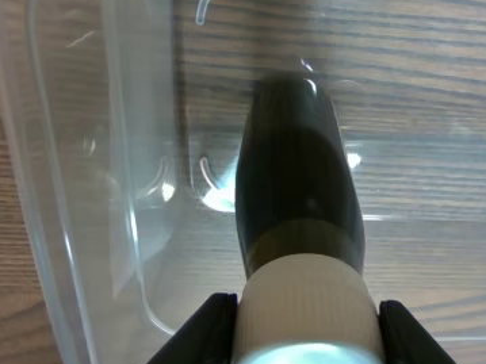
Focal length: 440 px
**If I want the fingers aimed exactly at the dark bottle at x=295, y=196, how do I shift them without going forward? A rough figure will do.**
0 centimeters left / 2 centimeters up

**How much farther forward along the gripper's pointing direction is the dark bottle at x=295, y=196 than the fingertips? A rough figure will do.**
about 2 centimeters

**The distance from the gripper fingertips to the white cap is what? A rough figure will do.**
about 2 centimeters

